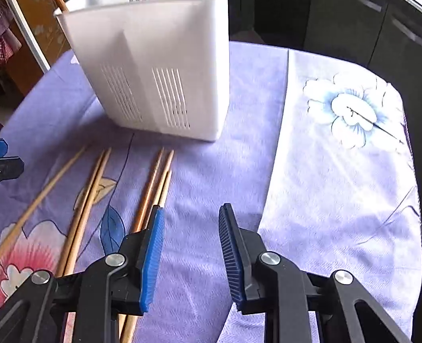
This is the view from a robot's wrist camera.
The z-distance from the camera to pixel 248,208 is 22.3 cm.
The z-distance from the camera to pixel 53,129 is 29.0 cm.
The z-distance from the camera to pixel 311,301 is 7.0 cm.
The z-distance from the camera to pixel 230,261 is 9.2 cm.
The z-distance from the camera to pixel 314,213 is 21.5 cm.
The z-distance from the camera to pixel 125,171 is 25.0 cm.
